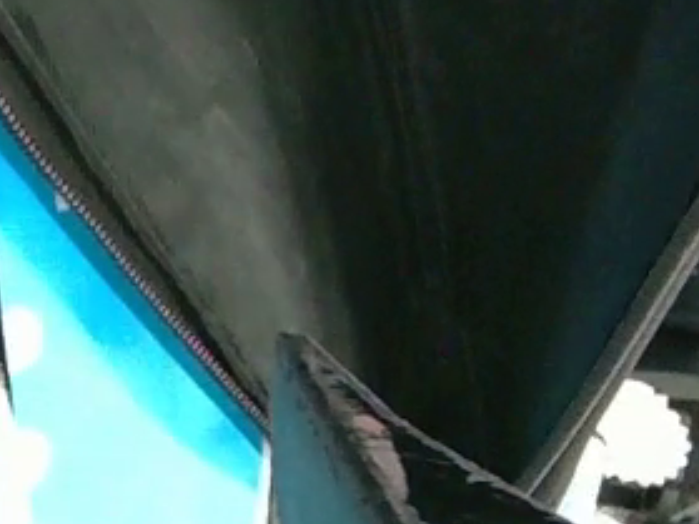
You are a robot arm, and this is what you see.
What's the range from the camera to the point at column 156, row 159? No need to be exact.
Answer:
8 in
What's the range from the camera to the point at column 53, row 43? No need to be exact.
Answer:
7 in
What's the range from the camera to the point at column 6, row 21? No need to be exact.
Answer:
7 in
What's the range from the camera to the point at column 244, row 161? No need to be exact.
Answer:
9 in
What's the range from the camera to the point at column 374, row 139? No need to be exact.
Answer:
10 in
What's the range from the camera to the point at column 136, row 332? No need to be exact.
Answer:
9 in
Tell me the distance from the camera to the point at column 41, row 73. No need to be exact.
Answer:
7 in
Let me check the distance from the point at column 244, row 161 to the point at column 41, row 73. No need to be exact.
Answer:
2 in
